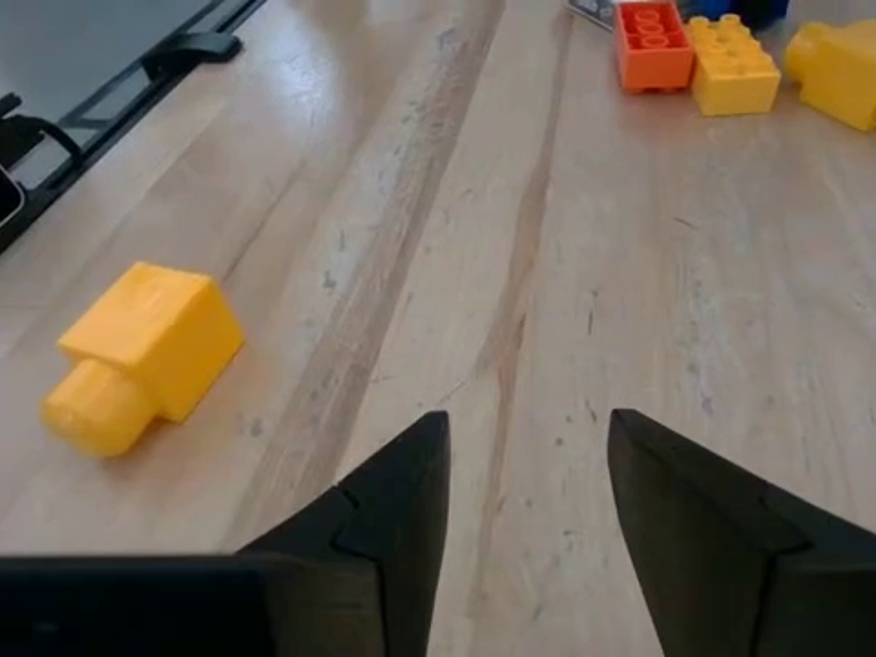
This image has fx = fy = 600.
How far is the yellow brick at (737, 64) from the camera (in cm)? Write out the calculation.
True span: about 3.5 cm
Opposite edges: (696, 67), (773, 62)
Apparent span = sqrt((773 - 696)^2 + (67 - 62)^2) = 77 px
Distance from the camera = focal length * true span / apparent span = 600 * 3.5 / 77 = 27.3 cm
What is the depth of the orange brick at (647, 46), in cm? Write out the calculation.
True span: about 3.5 cm
Opposite edges: (618, 48), (689, 44)
Apparent span = sqrt((689 - 618)^2 + (48 - 44)^2) = 71 px
Distance from the camera = focal length * true span / apparent span = 600 * 3.5 / 71 = 29.6 cm
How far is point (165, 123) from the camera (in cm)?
32.4
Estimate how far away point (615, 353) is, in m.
0.195
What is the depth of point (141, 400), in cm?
17.4
